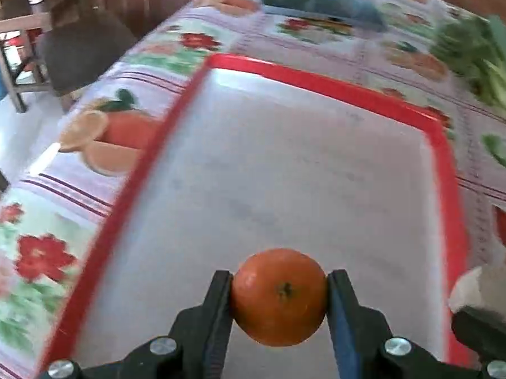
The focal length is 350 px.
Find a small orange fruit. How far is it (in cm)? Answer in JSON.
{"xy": [278, 297], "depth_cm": 10.1}
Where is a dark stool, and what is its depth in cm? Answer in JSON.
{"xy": [74, 53], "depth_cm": 77.2}
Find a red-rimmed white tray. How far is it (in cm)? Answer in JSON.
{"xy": [265, 155], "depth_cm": 24.4}
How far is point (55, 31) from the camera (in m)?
0.829
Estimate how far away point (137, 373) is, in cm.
6.6
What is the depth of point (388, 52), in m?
0.371
